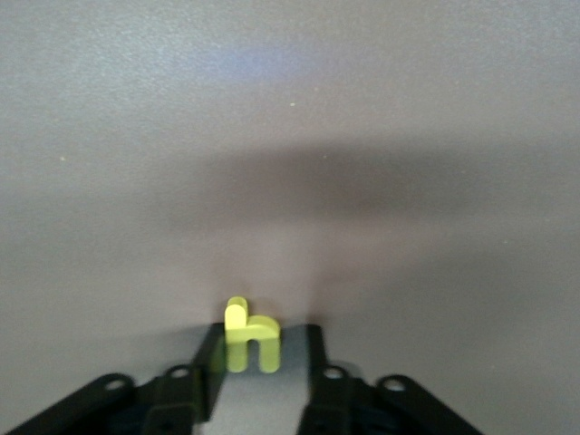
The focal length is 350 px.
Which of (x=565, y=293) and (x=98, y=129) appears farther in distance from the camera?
(x=565, y=293)

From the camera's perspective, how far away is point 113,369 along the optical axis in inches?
6.34

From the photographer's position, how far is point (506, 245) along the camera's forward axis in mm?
146

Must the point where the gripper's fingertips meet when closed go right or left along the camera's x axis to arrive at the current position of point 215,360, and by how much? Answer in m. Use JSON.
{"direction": "left", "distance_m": 0.019}

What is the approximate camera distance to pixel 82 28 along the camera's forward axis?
12.2 centimetres

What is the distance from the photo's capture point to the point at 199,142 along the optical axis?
133 millimetres

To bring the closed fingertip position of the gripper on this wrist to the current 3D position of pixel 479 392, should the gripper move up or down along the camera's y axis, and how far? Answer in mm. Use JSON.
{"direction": "down", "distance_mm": 24}

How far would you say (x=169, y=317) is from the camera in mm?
154

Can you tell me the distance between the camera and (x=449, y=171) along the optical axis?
13.7 cm

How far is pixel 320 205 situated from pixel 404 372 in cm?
9.1

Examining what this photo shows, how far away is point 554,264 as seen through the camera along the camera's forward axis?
0.488ft

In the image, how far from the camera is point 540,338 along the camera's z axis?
159 mm

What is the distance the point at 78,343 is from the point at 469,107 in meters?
0.192

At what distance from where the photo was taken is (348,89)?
0.421ft

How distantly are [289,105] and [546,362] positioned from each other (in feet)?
0.544

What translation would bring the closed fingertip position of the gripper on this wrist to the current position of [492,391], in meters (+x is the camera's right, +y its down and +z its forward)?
(0.107, 0.023, 0.003)

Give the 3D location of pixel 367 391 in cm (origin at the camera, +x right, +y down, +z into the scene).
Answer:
(2.5, 5.7, 11.4)

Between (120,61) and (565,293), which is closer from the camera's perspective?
(120,61)

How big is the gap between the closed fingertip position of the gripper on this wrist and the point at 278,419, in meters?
0.039

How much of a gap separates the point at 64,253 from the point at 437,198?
154 mm

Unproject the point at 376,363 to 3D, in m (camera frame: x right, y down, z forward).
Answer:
(0.039, 0.067, 0.162)

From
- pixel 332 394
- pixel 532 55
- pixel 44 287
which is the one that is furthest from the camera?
pixel 44 287

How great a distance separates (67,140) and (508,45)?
0.548 feet

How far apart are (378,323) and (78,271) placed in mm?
131

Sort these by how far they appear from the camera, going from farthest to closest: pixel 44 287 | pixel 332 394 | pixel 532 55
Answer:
pixel 44 287 → pixel 532 55 → pixel 332 394

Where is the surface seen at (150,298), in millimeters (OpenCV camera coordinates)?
(-61, 34, 151)
